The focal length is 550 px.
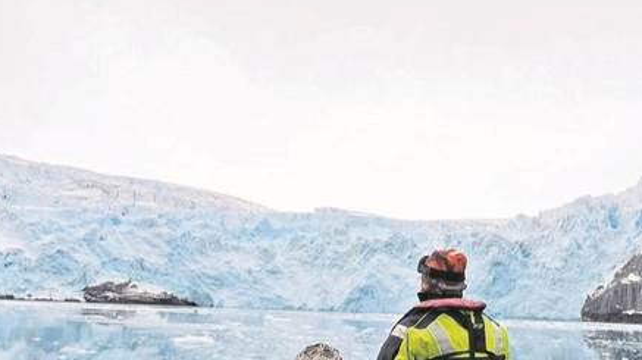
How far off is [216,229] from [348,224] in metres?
9.90

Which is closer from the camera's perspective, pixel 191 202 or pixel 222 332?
pixel 222 332

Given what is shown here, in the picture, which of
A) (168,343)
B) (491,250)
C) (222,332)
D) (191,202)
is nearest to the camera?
(168,343)

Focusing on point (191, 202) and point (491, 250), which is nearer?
point (491, 250)

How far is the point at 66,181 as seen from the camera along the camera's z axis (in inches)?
1970

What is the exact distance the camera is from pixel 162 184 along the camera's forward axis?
67552 millimetres

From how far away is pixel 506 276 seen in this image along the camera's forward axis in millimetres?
37165

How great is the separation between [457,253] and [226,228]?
40.7m

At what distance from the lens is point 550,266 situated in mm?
37672

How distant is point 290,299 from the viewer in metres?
41.7

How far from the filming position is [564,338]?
25.6 metres

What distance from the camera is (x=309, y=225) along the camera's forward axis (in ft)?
140

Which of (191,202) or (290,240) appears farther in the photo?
(191,202)

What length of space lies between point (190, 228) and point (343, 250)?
11339 millimetres

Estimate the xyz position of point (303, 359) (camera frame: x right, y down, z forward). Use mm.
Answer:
(-140, 1507, 4524)

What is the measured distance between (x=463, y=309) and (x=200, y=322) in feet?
91.8

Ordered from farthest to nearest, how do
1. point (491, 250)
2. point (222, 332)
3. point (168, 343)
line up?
point (491, 250) → point (222, 332) → point (168, 343)

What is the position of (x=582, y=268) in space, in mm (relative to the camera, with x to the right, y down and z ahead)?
(18470, 6219, 37447)

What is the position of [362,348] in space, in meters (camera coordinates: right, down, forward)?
(1.36, 5.50, 17.46)

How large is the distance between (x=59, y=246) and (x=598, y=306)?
40416mm

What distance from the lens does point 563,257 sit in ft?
123

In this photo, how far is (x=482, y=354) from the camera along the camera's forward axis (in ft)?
6.24

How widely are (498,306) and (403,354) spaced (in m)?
39.2
